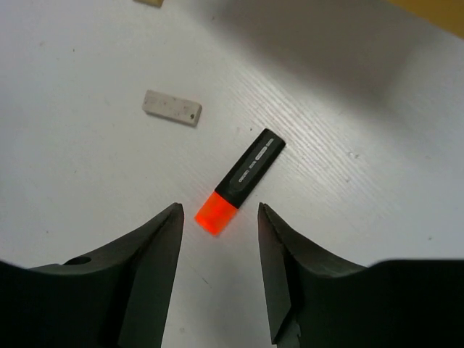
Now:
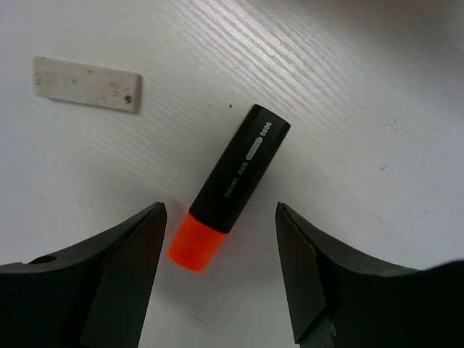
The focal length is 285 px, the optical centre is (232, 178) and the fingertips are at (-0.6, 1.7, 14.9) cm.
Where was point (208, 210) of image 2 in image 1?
[227, 190]
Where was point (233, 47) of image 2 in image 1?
[257, 96]
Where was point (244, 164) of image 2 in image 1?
[254, 162]
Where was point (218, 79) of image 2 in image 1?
[246, 113]
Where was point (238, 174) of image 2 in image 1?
[249, 168]
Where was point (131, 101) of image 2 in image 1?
[193, 118]
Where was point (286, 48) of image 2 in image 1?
[288, 100]
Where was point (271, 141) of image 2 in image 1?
[272, 150]
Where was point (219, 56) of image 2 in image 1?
[248, 100]
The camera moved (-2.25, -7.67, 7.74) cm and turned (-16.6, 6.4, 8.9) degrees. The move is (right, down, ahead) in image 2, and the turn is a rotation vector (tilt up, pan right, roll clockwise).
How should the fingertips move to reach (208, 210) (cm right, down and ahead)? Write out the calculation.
Match in image 1: (227, 190)
Lens distortion: small
With the camera's turn undone = (227, 190) rotated by (16.6, -6.4, -8.9) degrees = (190, 109)
Shift in y = 109 - 210 = -101 px
Pixels from centre = 109 - 178 = -69 px
Depth = (focal length * move down - pixels from centre * move ahead) / shift = (285 * (-7.67) - (-69) * 7.74) / (-101) = (-2185.95 - (-534.06)) / (-101) = -1651.89 / (-101) = 16.4 cm
Right of the camera = (x - centre x) * depth / focal length = (208 - 232) * 16.4 / 285 = -1.4 cm
Down from the camera = (y - centre y) * depth / focal length = (210 - 178) * 16.4 / 285 = 1.8 cm
Offset = (right, down, depth) - fingertips = (-1.4, 1.8, 16.4) - (-0.6, 1.7, 14.9) = (-0.8, 0.1, 1.5) cm
Between the fingers? maybe
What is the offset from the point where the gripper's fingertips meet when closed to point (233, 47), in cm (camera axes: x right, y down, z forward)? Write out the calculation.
Match in image 1: (257, 96)
Lens distortion: small
With the camera's turn undone = (257, 96) rotated by (16.6, -6.4, -8.9) degrees = (204, -5)
Shift in y = -5 - 47 = -52 px
Pixels from centre = -5 - 178 = -183 px
Depth = (focal length * move down - pixels from centre * move ahead) / shift = (285 * (-7.67) - (-183) * 7.74) / (-52) = (-2185.95 - (-1416.42)) / (-52) = -769.53 / (-52) = 14.8 cm
Right of the camera = (x - centre x) * depth / focal length = (233 - 232) * 14.8 / 285 = 0.1 cm
Down from the camera = (y - centre y) * depth / focal length = (47 - 178) * 14.8 / 285 = -6.8 cm
Offset = (right, down, depth) - fingertips = (0.1, -6.8, 14.8) - (-0.6, 1.7, 14.9) = (0.7, -8.5, -0.1) cm
Between the fingers? no
